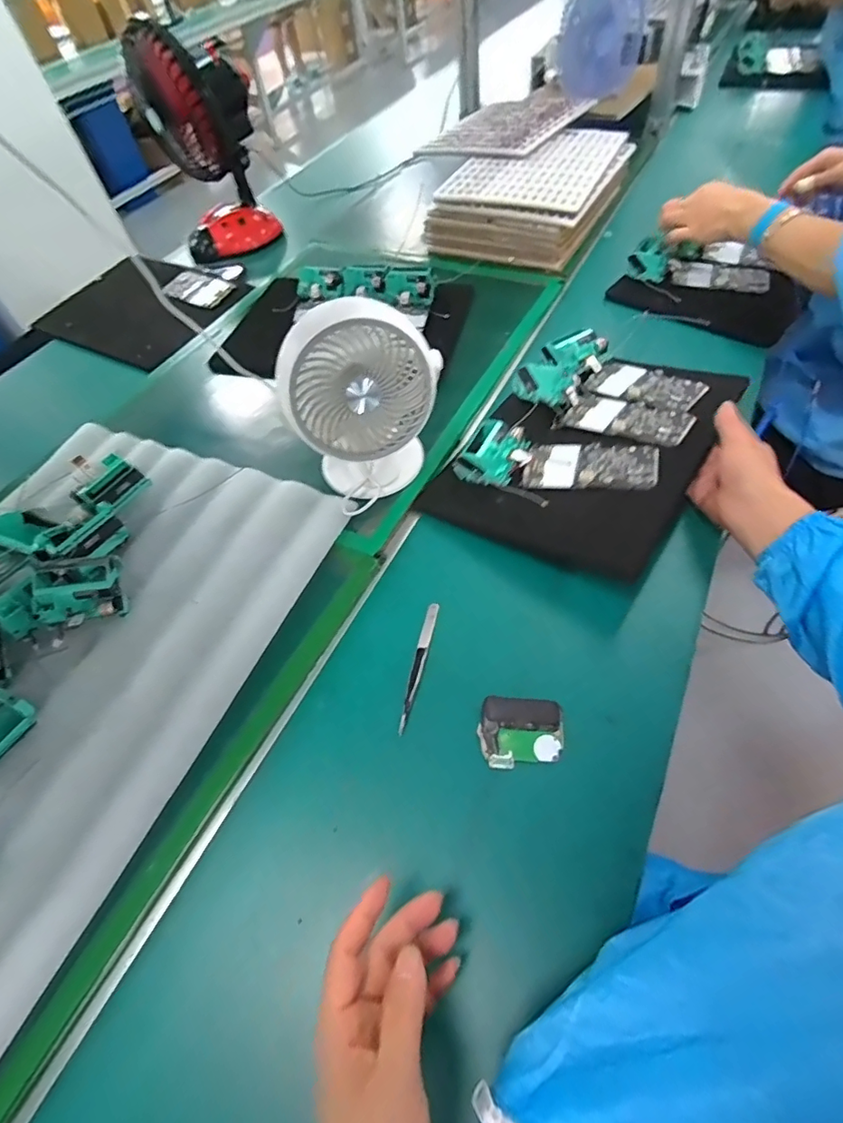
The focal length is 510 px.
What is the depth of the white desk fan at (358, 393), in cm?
50.7
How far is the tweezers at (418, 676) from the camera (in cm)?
45.7
